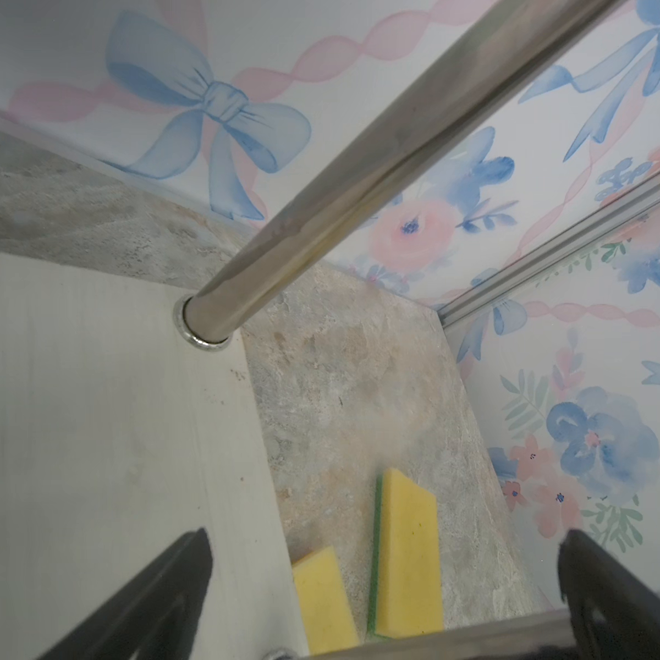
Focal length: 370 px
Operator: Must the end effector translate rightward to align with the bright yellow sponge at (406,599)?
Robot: yep
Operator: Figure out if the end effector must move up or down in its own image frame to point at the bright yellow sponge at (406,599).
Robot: down
